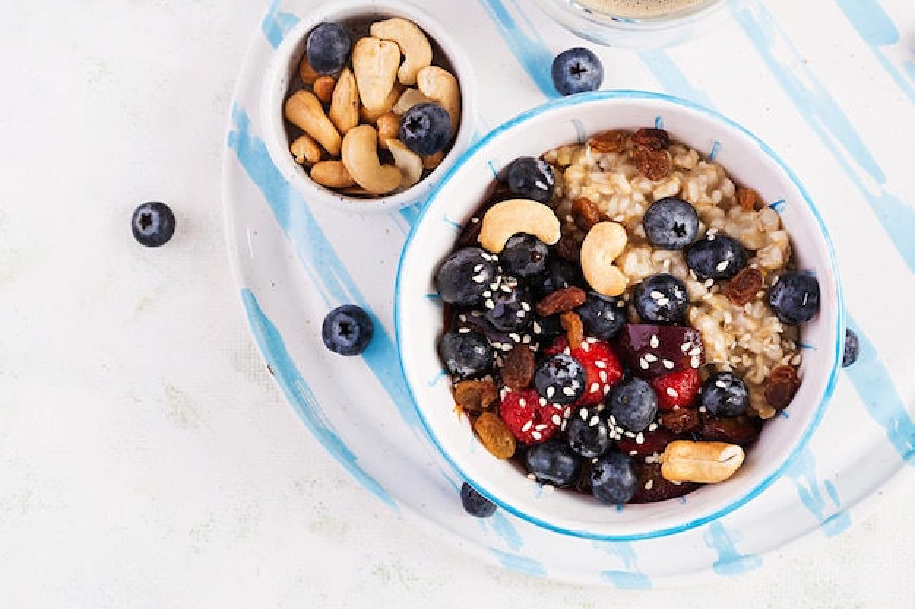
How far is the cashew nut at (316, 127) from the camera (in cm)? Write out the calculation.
Opposite edges: (286, 100), (341, 143)
Physical size ≈ 2.3 cm
Size in pixels = √((341 - 286)² + (143 - 100)²) = 70 px
Focal length ≈ 1910 px
Depth = focal length · physical size / size in pixels = 1910 · 2.3 / 70 = 62.8 cm
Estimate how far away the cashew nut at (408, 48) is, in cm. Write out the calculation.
Opposite edges: (376, 21), (415, 84)
Physical size ≈ 2.4 cm
Size in pixels = √((415 - 376)² + (84 - 21)²) = 74 px
Depth = focal length · physical size / size in pixels = 1910 · 2.4 / 74 = 61.9 cm
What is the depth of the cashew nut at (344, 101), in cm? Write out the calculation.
Opposite edges: (345, 67), (343, 135)
Physical size ≈ 2.3 cm
Size in pixels = √((345 - 343)² + (135 - 67)²) = 68 px
Depth = focal length · physical size / size in pixels = 1910 · 2.3 / 68 = 64.6 cm
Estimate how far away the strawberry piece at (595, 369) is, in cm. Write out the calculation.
Opposite edges: (563, 335), (604, 401)
Physical size ≈ 2.5 cm
Size in pixels = √((604 - 563)² + (401 - 335)²) = 78 px
Depth = focal length · physical size / size in pixels = 1910 · 2.5 / 78 = 61.2 cm
